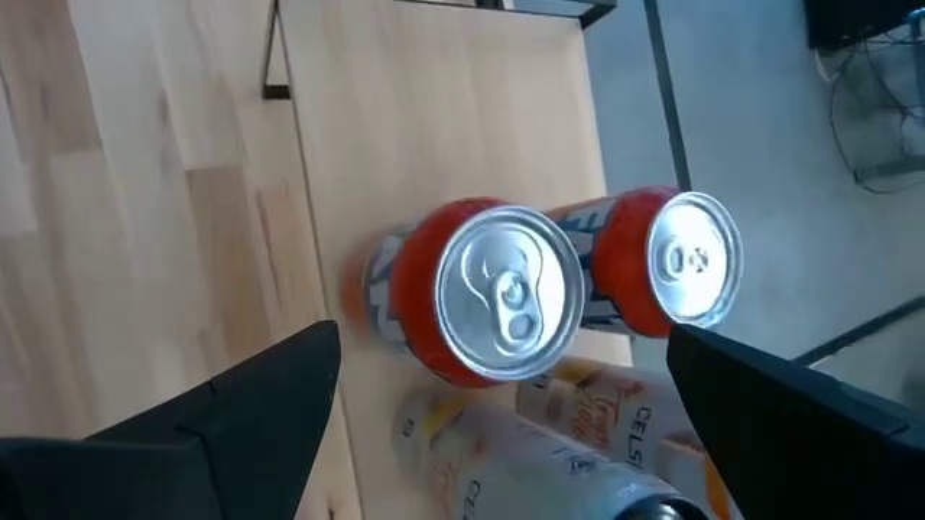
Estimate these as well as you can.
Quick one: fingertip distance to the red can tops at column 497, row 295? I estimate 3.5 cm.
